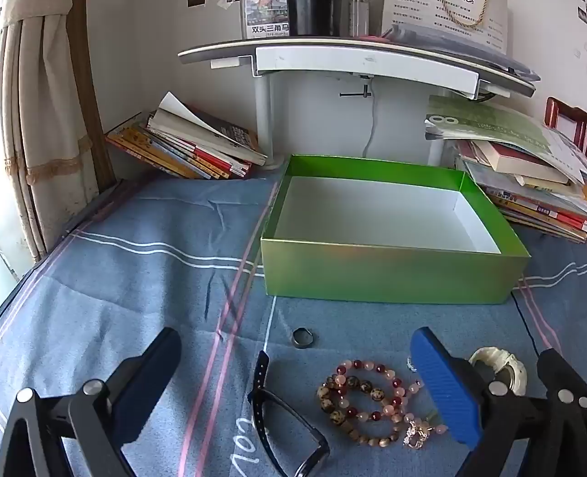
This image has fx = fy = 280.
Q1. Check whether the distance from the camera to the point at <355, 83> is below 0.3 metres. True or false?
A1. False

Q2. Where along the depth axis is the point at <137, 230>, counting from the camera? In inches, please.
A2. 15

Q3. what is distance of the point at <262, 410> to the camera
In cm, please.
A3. 19

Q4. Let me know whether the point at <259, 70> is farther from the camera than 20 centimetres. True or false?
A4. True

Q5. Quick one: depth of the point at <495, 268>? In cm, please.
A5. 22

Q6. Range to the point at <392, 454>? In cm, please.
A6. 15

